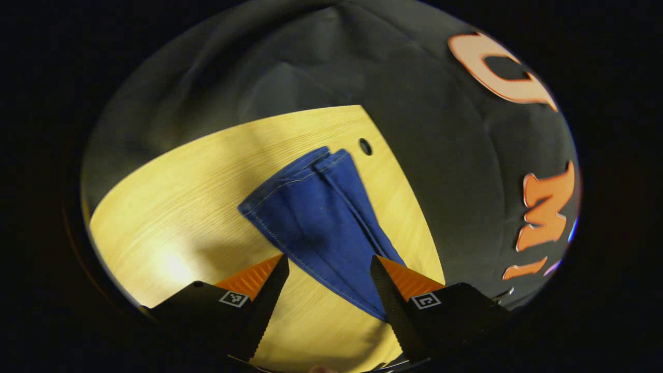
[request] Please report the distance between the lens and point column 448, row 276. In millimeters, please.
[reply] Its depth is about 666 millimeters.
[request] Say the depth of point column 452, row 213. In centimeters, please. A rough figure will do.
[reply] About 48 centimeters.
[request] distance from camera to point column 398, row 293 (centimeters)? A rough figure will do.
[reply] Around 8 centimeters.
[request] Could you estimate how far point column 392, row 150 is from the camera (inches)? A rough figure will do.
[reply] About 21 inches.
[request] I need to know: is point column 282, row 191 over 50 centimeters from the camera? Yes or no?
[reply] no
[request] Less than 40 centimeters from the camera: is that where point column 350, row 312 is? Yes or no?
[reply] yes
